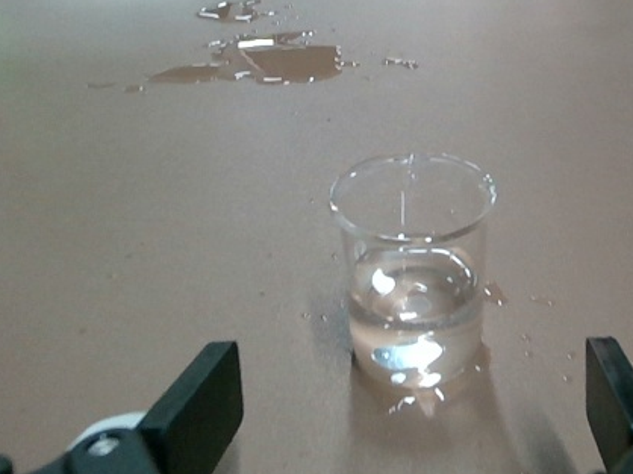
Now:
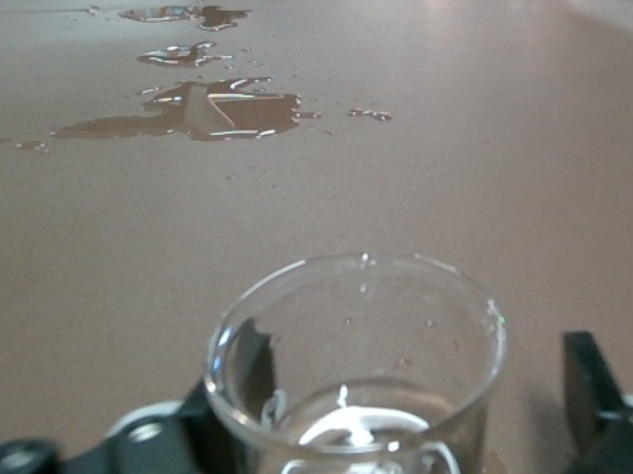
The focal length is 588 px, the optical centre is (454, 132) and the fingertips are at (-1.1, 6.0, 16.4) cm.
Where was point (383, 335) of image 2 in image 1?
[421, 217]
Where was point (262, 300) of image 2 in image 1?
[343, 187]
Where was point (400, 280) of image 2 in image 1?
[432, 173]
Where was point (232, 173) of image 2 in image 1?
[294, 110]
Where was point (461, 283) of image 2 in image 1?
[471, 169]
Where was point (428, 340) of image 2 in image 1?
[451, 219]
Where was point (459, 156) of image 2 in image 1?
[476, 97]
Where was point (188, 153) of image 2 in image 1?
[256, 94]
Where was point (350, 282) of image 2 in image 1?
[399, 174]
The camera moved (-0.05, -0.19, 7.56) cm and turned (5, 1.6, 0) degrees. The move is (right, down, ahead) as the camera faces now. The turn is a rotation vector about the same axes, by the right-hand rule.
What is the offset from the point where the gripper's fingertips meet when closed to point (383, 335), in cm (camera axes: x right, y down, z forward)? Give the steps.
Same point in image 1: (421, 217)
Lens distortion: small
Corrected for the turn = (421, 217) rotated by (-5, -1.6, 0) degrees = (404, 270)
Disparity in y = 270 − 335 = -65 px
Pixels from centre = 270 − 132 = 138 px
Depth = (focal length × move down − pixels from centre × move ahead) / disparity = (588 × (-0.19) − 138 × 7.56) / (-65) = (-111.72 − 1043.28) / (-65) = -1155 / (-65) = 17.8 cm
Right of the camera = (x − centre x) × depth / focal length = (383 − 454) × 17.8 / 588 = -2.1 cm
Down from the camera = (y − centre y) × depth / focal length = (335 − 132) × 17.8 / 588 = 6.1 cm
From the fingertips = (right, down, depth) − fingertips = (-2.1, 6.1, 17.8) − (-1.1, 6.0, 16.4) = (-1.0, 0.1, 1.4) cm
Between the fingers? maybe
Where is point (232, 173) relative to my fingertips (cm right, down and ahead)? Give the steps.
Same point in image 1: (294, 110)
Lens distortion: small
Corrected for the turn = (294, 110) rotated by (-5, -1.6, 0) degrees = (276, 161)
Disparity in x = 276 − 232 = 44 px
Pixels from centre = 276 − 454 = -178 px
Depth = (focal length × move right − pixels from centre × move ahead) / disparity = (588 × (-0.05) − (-178) × 7.56) / 44 = (-29.4 − (-1345.68)) / 44 = 1316.28 / 44 = 29.9 cm
Right of the camera = (x − centre x) × depth / focal length = (232 − 454) × 29.9 / 588 = -11.3 cm
Down from the camera = (y − centre y) × depth / focal length = (173 − 132) × 29.9 / 588 = 2.1 cm
From the fingertips = (right, down, depth) − fingertips = (-11.3, 2.1, 29.9) − (-1.1, 6.0, 16.4) = (-10.2, -3.9, 13.5) cm
Between the fingers? no
